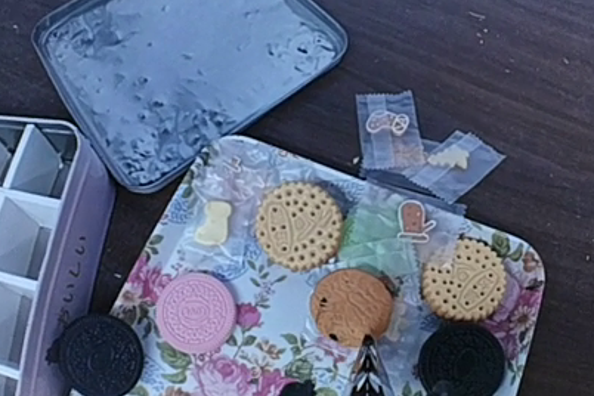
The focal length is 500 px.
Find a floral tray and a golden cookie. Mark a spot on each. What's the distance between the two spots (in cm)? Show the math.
Floral tray: pixel (275, 349), depth ≈ 24.4 cm
Golden cookie: pixel (299, 223), depth ≈ 26.3 cm
Offset across the image ≈ 6.6 cm
Depth offset = 26.3 − 24.4 = 1.9 cm
Distance = √(offset across the image² + depth offset²) = √(6.6² + 1.9²) = 6.9 cm
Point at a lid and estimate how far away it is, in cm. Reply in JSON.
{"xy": [170, 56], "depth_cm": 33.9}
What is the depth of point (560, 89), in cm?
35.2
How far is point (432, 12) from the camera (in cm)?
38.0
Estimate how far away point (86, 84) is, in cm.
32.0
